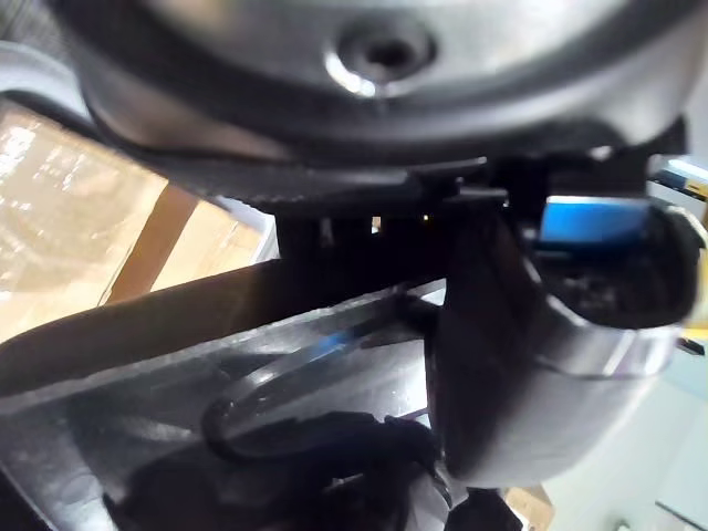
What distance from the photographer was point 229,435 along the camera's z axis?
0.281 ft

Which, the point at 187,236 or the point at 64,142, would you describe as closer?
the point at 64,142

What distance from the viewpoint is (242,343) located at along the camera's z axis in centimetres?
7.2

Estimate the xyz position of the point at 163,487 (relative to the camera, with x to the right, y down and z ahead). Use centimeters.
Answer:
(-5.2, 5.2, 8.4)

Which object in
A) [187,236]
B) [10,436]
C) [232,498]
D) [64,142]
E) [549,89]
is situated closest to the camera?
[549,89]

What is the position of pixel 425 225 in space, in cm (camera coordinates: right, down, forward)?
(1.7, -1.7, 9.4)

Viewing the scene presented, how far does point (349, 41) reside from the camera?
38 millimetres

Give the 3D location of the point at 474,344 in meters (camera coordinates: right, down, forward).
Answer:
(0.020, 0.012, 0.063)

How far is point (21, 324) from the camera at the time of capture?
0.882 feet

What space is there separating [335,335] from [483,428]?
0.129 feet

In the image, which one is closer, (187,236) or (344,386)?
(344,386)

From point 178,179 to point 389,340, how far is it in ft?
0.207

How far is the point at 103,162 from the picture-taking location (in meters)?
0.262

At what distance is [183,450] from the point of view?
8.1 cm

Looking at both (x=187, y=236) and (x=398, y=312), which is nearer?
(x=398, y=312)

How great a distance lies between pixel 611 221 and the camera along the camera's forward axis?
0.049 meters

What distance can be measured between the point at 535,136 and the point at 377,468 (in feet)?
0.307

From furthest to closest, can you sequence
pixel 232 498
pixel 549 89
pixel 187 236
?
pixel 187 236 → pixel 232 498 → pixel 549 89

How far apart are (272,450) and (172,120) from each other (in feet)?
0.276

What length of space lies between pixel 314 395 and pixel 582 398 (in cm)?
6.3

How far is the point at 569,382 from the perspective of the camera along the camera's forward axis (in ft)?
0.163

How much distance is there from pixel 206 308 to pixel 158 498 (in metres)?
0.055

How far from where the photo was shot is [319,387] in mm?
90
